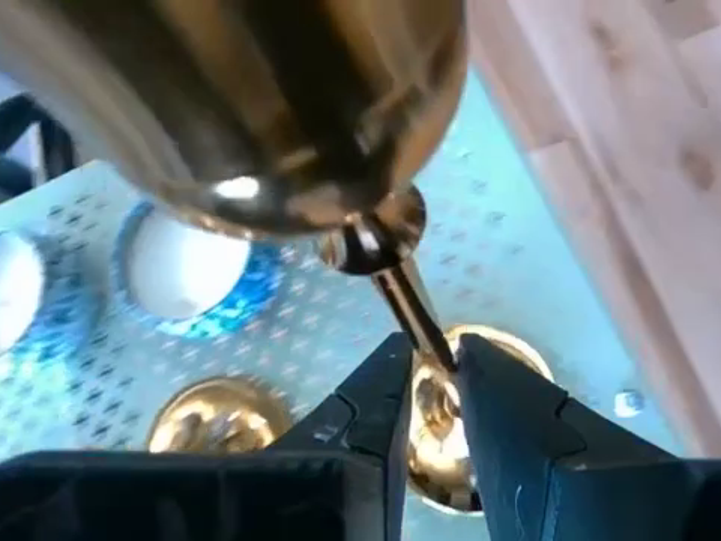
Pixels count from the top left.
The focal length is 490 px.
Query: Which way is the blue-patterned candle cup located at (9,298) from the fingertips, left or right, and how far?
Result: left: 16.4 cm
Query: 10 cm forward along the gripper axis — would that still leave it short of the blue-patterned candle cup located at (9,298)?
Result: nope
